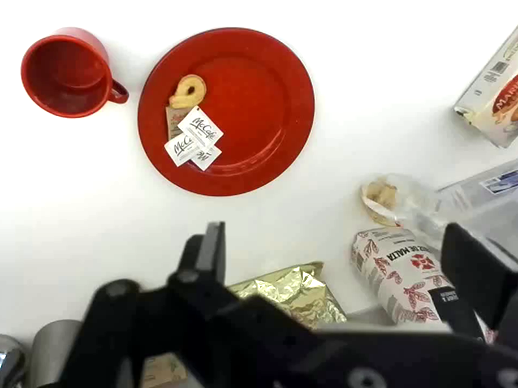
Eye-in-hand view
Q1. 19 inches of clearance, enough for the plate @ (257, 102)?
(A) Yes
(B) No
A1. (A)

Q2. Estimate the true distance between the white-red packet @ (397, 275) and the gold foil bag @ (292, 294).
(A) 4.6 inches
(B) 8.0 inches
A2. (B)

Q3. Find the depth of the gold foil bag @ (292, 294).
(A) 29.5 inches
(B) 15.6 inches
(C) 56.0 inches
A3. (A)

